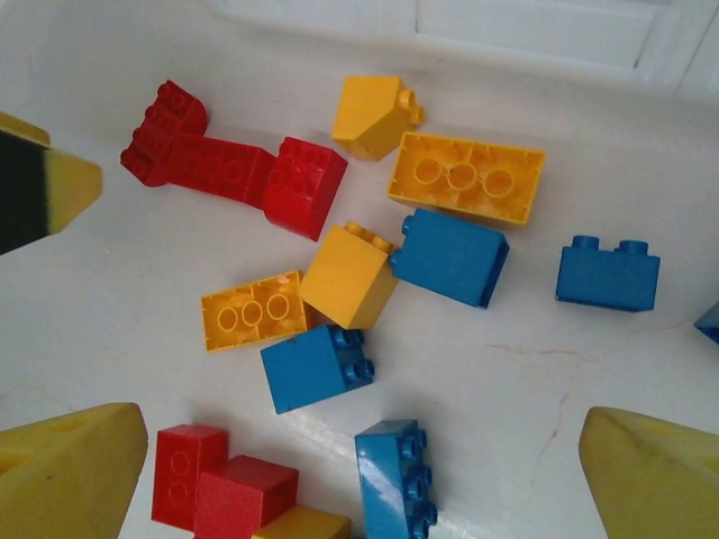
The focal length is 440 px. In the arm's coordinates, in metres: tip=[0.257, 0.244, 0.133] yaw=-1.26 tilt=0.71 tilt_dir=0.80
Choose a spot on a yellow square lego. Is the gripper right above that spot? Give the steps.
Yellow square lego: at (348, 283)
Spot straight below the gripper: (461, 377)
Gap right in the image ≈ -0.043 m
Gap up in the image ≈ 0.042 m
Image right, in the arm's axes = (cos(yaw), sin(yaw)) = (cos(-1.26), sin(-1.26)) = (0.306, -0.952)
Image up, in the arm's axes = (-sin(yaw), cos(yaw)) = (0.952, 0.306)
Move = gap right × image right + gap up × image up = -0.043 × (0.306, -0.952) + 0.042 × (0.952, 0.306) = (0.027, 0.054) m
New position = tip + move = (0.257, 0.244) + (0.027, 0.054) = (0.284, 0.298) m
Distance to move = √(0.027² + 0.054²) = 0.060 m
Lined up (within 0.02 m)? 0.060 ≥ 0.02, so no
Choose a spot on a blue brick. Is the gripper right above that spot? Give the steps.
Blue brick: at (320, 364)
Spot straight below the gripper: (461, 377)
Gap right in the image ≈ -0.057 m
Gap up in the image ≈ 0.007 m
Image right, in the arm's axes = (cos(yaw), sin(yaw)) = (cos(-1.26), sin(-1.26)) = (0.306, -0.952)
Image up, in the arm's axes = (-sin(yaw), cos(yaw)) = (0.952, 0.306)
Move = gap right × image right + gap up × image up = -0.057 × (0.306, -0.952) + 0.007 × (0.952, 0.306) = (-0.011, 0.056) m
New position = tip + move = (0.257, 0.244) + (-0.011, 0.056) = (0.246, 0.300) m
Distance to move = √((-0.011)² + 0.056²) = 0.057 m
Lined up (within 0.02 m)? 0.057 ≥ 0.02, so no
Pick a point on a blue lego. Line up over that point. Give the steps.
Blue lego: at (453, 257)
Spot straight below the gripper: (461, 377)
Gap right in the image ≈ 0.004 m
Gap up in the image ≈ 0.051 m
Image right, in the arm's axes = (cos(yaw), sin(yaw)) = (cos(-1.26), sin(-1.26)) = (0.306, -0.952)
Image up, in the arm's axes = (-sin(yaw), cos(yaw)) = (0.952, 0.306)
Move = gap right × image right + gap up × image up = 0.004 × (0.306, -0.952) + 0.051 × (0.952, 0.306) = (0.050, 0.012) m
New position = tip + move = (0.257, 0.244) + (0.050, 0.012) = (0.307, 0.256) m
Distance to move = √(0.050² + 0.012²) = 0.051 m
Lined up to begin with (within 0.02 m)? 0.051 ≥ 0.02, so no
